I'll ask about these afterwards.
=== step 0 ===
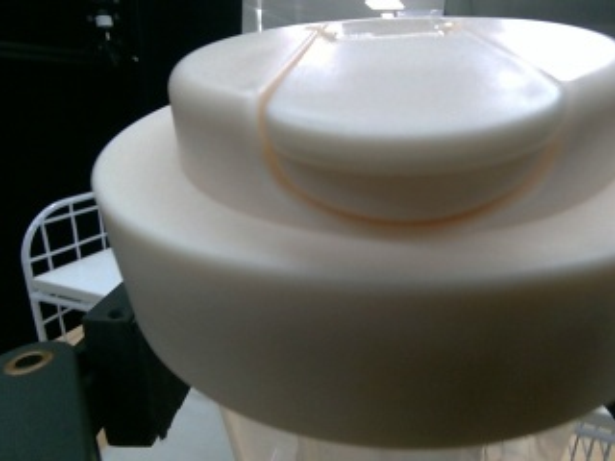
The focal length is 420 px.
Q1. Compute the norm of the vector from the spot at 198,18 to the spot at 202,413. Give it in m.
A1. 1.25

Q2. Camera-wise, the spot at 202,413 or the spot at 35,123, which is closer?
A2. spot at 202,413

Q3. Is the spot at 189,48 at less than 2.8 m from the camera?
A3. yes

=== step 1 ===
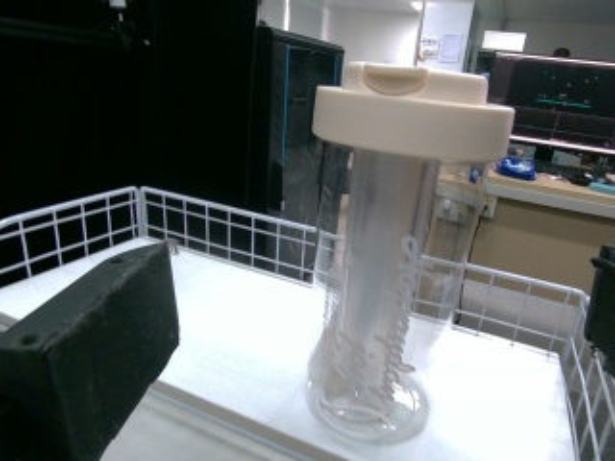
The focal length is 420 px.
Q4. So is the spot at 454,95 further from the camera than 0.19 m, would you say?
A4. no

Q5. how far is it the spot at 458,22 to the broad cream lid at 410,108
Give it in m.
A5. 4.98

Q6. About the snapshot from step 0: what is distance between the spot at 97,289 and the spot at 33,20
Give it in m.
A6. 1.23

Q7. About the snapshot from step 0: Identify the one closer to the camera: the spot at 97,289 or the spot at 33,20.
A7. spot at 97,289

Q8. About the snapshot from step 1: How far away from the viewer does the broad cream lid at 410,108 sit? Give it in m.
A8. 0.14

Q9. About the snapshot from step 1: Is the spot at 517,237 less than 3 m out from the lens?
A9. yes

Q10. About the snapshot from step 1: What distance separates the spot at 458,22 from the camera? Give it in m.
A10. 4.32

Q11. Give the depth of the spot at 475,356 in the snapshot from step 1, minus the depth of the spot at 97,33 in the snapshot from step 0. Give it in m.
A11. -1.05

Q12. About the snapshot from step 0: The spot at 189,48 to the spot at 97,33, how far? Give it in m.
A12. 0.27

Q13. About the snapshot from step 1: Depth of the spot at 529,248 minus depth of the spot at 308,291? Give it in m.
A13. 1.10

